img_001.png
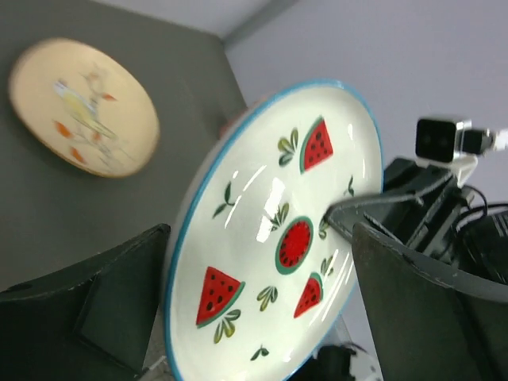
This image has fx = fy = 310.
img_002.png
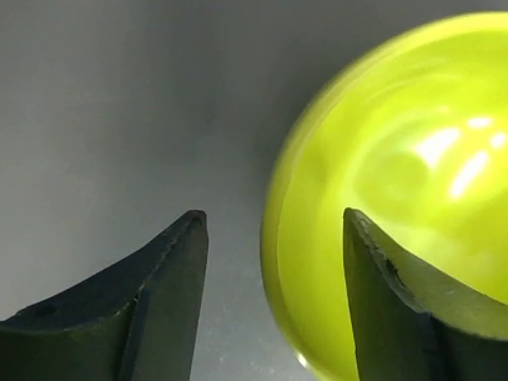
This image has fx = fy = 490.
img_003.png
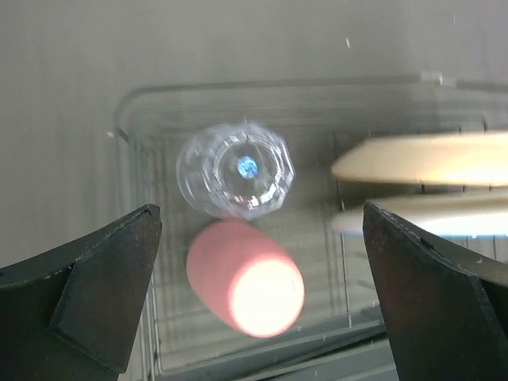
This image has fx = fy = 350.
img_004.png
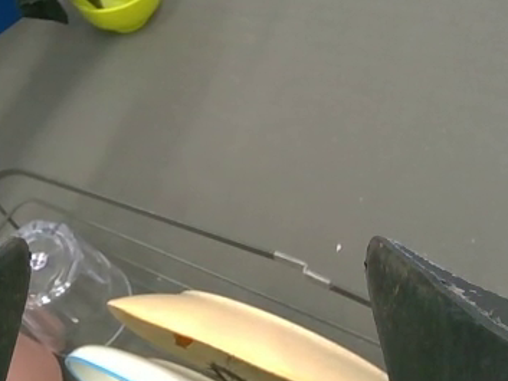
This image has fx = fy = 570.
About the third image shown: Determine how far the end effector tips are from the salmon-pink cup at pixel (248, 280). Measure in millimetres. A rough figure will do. 63 mm.
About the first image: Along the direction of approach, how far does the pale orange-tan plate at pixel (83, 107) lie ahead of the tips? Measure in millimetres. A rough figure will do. 290 mm.
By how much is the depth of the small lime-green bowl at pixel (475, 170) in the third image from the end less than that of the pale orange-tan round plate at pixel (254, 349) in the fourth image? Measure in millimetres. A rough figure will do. 74 mm.
